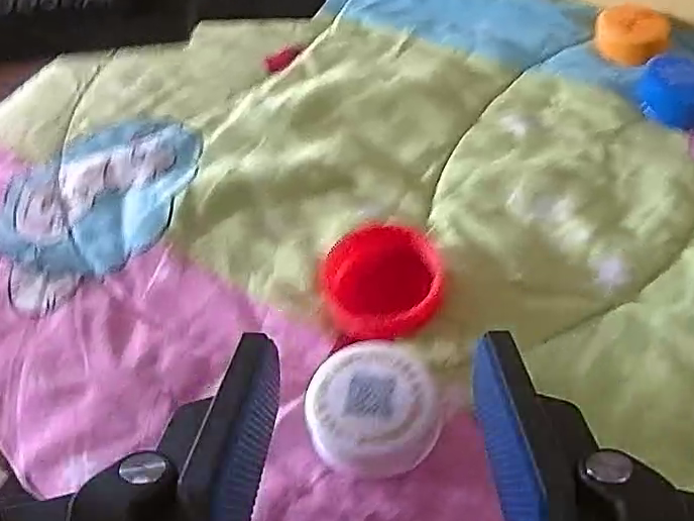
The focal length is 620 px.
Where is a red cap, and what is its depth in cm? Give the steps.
Pixel: (378, 274)
Edges: (319, 281), (443, 281)
Size in the image = 443 - 319 = 124 px
True size: about 3.1 cm
Distance from the camera = focal length * true size / size in the image = 620 * 3.1 / 124 = 15.5 cm
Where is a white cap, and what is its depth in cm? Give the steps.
Pixel: (373, 415)
Edges: (305, 409), (440, 409)
Size in the image = 440 - 305 = 135 px
True size: about 2.9 cm
Distance from the camera = focal length * true size / size in the image = 620 * 2.9 / 135 = 13.3 cm
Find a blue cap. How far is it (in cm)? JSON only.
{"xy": [676, 91], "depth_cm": 19.3}
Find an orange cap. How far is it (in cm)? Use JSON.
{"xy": [630, 31], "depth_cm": 21.9}
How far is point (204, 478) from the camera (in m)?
0.077
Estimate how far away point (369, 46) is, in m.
0.241
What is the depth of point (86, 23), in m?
0.073
